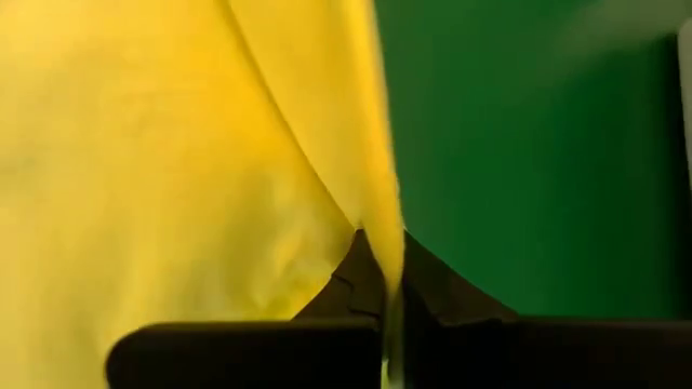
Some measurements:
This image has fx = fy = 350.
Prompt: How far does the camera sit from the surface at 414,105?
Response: 21.5 cm

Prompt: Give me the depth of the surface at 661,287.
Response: 30.2 cm

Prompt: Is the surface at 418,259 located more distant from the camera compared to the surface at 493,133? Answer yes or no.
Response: no

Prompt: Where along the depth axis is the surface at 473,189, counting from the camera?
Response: 23.0 cm

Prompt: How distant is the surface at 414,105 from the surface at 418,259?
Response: 15.2 cm

